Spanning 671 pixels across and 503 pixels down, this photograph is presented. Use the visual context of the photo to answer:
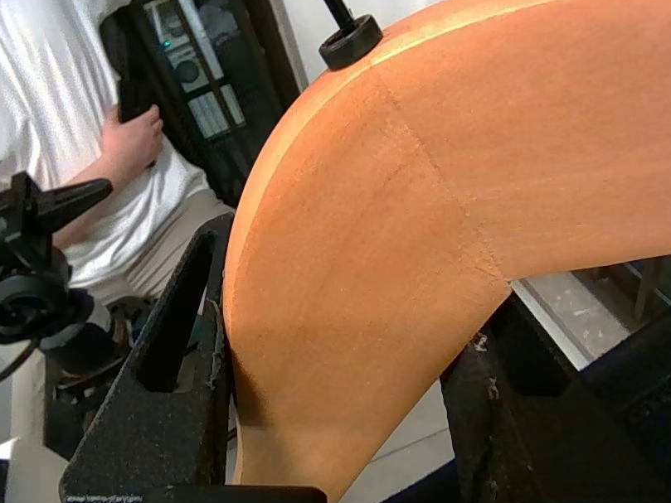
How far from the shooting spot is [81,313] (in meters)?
0.555

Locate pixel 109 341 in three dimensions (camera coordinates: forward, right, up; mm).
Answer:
(588, -255, -102)

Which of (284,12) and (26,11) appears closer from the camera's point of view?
(26,11)

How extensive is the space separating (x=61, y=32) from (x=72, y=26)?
26 millimetres

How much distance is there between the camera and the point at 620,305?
1138 mm

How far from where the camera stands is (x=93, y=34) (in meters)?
0.885

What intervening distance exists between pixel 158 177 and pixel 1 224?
543 millimetres

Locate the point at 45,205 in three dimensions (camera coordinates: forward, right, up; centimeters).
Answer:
(47.2, -26.7, 4.2)

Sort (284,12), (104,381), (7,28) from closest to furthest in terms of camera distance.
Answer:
1. (104,381)
2. (7,28)
3. (284,12)

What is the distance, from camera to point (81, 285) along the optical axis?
93.8 centimetres

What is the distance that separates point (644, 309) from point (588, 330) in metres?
0.130

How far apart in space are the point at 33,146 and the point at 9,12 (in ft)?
0.675

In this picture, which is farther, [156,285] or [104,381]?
[156,285]

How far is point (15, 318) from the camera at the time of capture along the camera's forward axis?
19.83 inches

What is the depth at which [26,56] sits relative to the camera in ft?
2.629

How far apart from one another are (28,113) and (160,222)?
0.933 ft

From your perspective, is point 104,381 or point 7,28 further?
point 7,28

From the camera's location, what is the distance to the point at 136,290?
0.976 m

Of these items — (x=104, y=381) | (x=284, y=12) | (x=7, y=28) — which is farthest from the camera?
(x=284, y=12)

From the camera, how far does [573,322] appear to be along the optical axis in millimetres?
1213

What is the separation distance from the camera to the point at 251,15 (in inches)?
48.65

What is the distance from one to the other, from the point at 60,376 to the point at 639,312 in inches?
41.27

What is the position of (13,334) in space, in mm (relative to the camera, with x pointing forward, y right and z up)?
(509, -321, -83)
